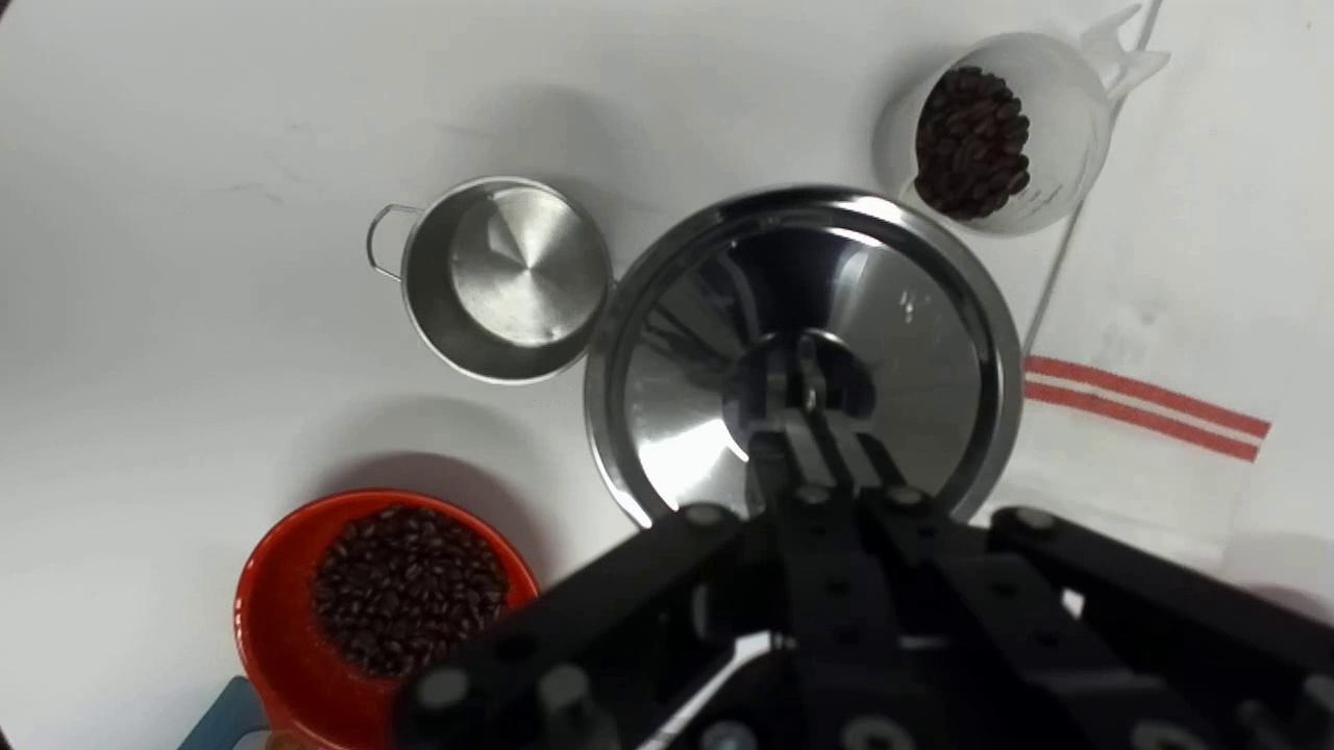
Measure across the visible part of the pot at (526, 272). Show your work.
True span: about 9.6 cm
Opposite edges: (408, 310), (608, 249)
Span in pixels = sqrt((608 - 408)^2 + (310 - 249)^2) = 209 px
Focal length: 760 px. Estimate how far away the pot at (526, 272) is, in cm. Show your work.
Distance from the camera = focal length * true span / span in pixels = 760 * 9.6 / 209 = 34.9 cm
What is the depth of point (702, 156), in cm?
40.3
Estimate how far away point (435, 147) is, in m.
0.397
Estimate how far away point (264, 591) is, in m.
0.406
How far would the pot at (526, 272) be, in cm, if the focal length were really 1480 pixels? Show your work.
Distance from the camera = focal length * true span / span in pixels = 1480 * 9.6 / 209 = 68.0 cm
